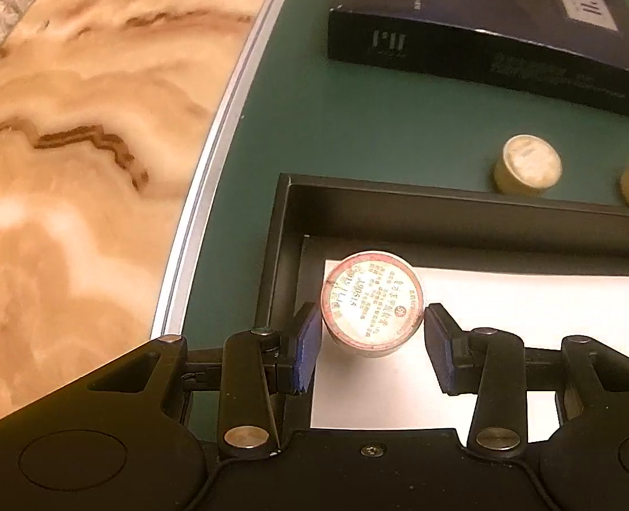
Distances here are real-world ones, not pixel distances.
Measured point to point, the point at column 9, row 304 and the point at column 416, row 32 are 343 millimeters apart.
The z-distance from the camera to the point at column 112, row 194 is 274 millimeters.
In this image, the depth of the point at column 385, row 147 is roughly 265 millimeters.
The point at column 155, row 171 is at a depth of 279 millimeters.
